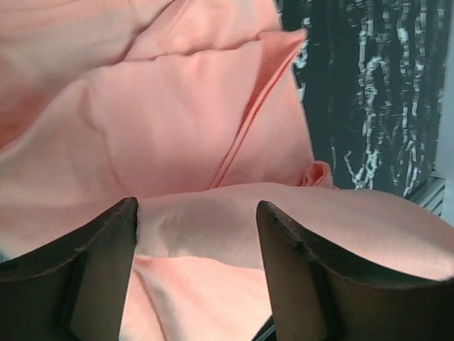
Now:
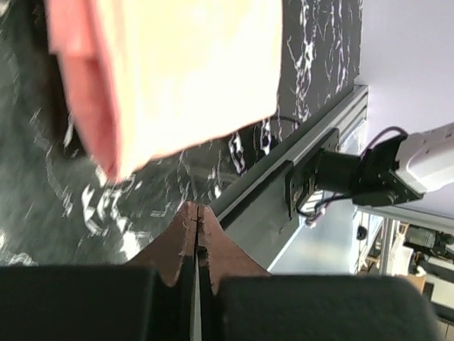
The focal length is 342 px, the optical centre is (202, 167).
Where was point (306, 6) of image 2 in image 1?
[372, 114]
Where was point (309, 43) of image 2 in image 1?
[373, 152]
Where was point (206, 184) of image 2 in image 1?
hidden
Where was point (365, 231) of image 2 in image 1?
hidden
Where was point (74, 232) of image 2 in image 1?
out of view
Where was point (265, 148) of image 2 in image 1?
hidden
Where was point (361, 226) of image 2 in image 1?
hidden
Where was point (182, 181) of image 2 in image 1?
hidden
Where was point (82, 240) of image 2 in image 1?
out of view
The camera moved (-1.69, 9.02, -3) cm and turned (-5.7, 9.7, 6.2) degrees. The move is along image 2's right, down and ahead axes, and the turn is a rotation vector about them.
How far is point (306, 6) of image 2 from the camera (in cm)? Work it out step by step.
In image 1: (372, 114)
Lens distortion: small
Without the rotation = (372, 114) rotated by (5.7, -9.7, -6.2) degrees = (300, 69)
Shift in y = 69 − 6 = 63 px
Pixels from centre = 69 − 167 = -98 px
Depth = (focal length × move down − pixels from centre × move ahead) ÷ shift = (342 × 9.02 − (-98) × (-3)) ÷ 63 = (3084.84 − 294) ÷ 63 = 2790.84 ÷ 63 = 44.3 cm
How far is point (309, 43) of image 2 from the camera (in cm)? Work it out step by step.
In image 1: (373, 152)
Lens distortion: small
Without the rotation = (373, 152) rotated by (5.7, -9.7, -6.2) degrees = (303, 105)
Shift in y = 105 − 43 = 62 px
Pixels from centre = 105 − 167 = -62 px
Depth = (focal length × move down − pixels from centre × move ahead) ÷ shift = (342 × 9.02 − (-62) × (-3)) ÷ 62 = (3084.84 − 186) ÷ 62 = 2898.84 ÷ 62 = 46.8 cm
